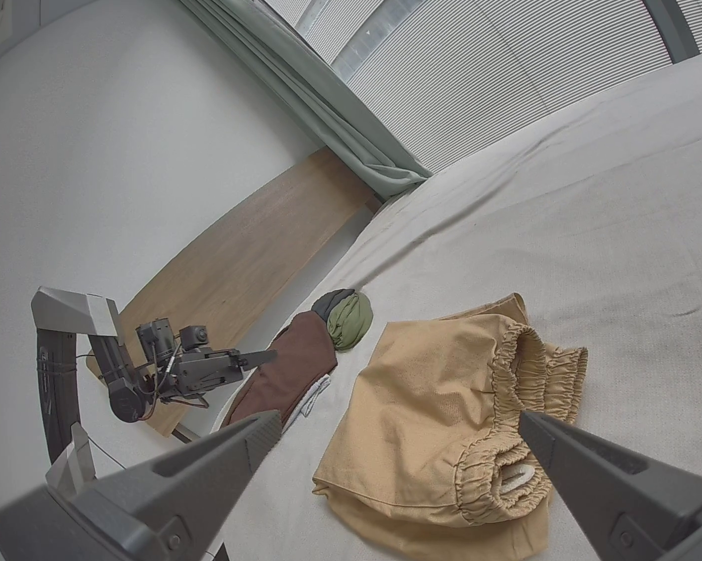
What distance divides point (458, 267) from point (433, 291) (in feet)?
0.196

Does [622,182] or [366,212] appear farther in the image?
[366,212]

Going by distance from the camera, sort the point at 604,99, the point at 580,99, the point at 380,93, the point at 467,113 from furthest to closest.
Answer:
the point at 380,93, the point at 467,113, the point at 580,99, the point at 604,99

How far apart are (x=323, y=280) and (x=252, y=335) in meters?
0.352

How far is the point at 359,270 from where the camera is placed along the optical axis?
2.614ft

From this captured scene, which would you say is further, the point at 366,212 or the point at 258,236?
the point at 366,212

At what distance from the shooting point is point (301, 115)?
1.198 metres

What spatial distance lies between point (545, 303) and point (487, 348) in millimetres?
87

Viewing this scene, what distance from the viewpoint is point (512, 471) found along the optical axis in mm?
119

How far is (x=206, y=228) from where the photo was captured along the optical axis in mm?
1000

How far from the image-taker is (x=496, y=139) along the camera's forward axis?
927 mm

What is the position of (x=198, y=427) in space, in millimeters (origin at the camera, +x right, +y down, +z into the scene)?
(-591, 535, 834)

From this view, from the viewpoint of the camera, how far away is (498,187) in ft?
1.697

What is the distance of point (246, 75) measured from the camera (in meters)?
1.209

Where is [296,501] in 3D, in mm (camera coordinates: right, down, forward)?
(-85, 291, 279)

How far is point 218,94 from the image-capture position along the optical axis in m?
1.110

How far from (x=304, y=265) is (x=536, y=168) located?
94.0cm

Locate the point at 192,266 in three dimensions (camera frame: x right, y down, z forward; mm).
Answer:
(-604, -54, 924)

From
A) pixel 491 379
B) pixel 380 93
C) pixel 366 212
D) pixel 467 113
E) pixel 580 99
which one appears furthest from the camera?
pixel 366 212

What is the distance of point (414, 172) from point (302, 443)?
1.207m

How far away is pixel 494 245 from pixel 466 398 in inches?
10.54

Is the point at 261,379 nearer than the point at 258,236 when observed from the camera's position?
Yes

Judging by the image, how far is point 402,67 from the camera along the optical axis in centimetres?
94.4
